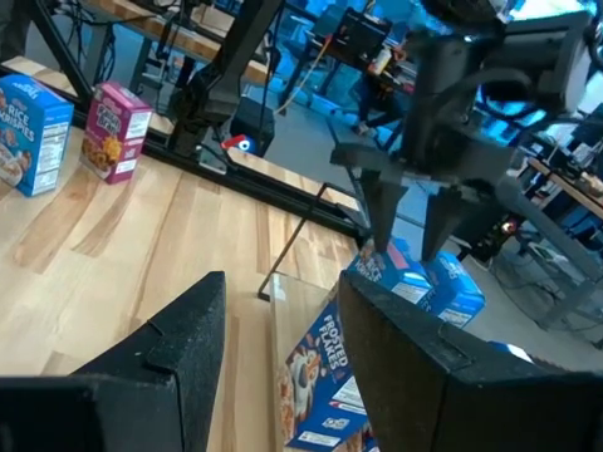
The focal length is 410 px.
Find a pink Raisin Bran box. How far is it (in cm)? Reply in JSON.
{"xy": [119, 117], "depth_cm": 53.8}
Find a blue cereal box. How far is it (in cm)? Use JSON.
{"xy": [454, 303], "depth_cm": 40.8}
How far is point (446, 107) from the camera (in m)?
0.360
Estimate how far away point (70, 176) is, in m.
0.564
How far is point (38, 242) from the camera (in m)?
0.446
